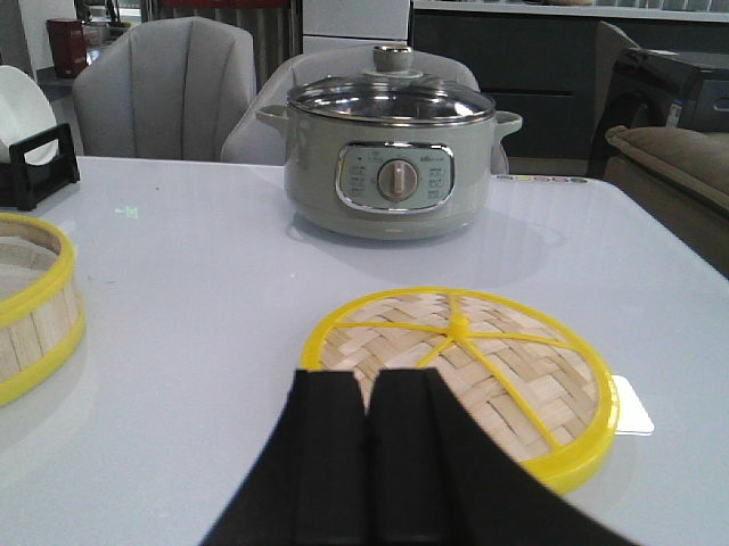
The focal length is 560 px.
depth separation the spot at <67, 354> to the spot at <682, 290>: 5.7 in
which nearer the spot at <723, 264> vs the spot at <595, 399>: the spot at <595, 399>
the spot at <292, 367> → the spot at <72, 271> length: 7.2 in
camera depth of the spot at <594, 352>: 16.4 in
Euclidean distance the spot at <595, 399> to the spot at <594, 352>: 2.4 in
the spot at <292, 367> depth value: 16.4 in
